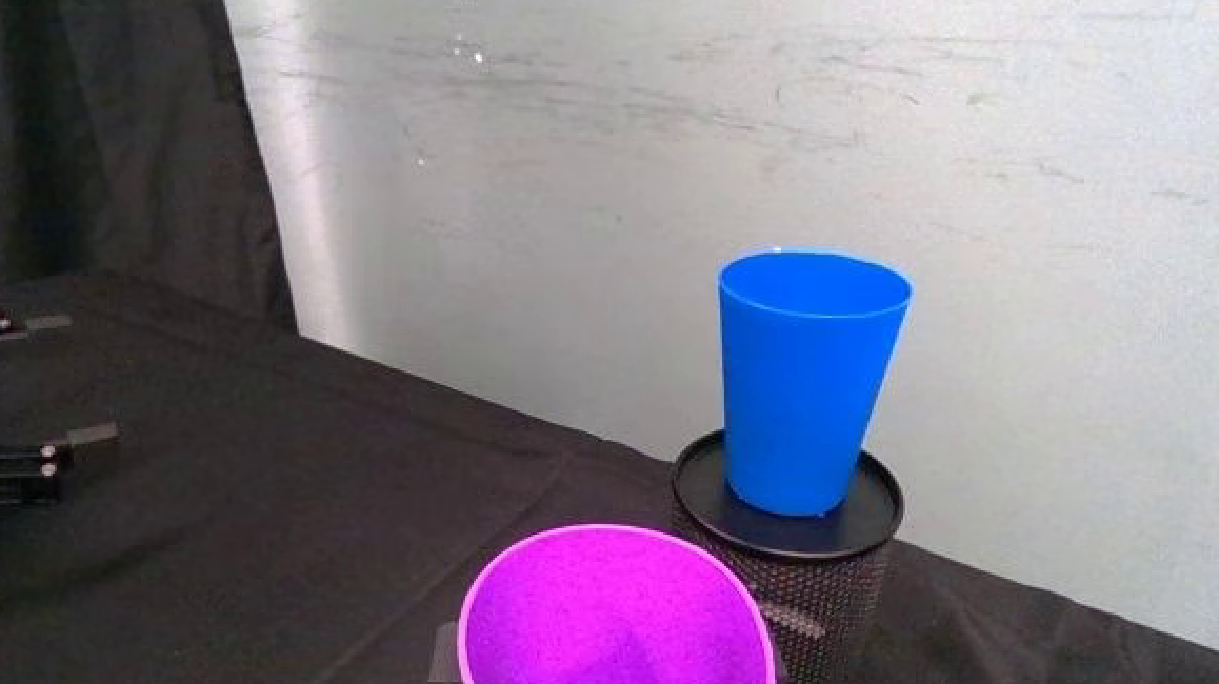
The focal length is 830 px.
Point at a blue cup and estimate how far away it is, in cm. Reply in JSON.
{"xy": [809, 318], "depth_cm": 25.3}
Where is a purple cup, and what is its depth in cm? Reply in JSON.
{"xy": [613, 651], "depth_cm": 16.7}
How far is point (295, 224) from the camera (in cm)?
106.3
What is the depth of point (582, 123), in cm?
77.7
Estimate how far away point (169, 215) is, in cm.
89.2
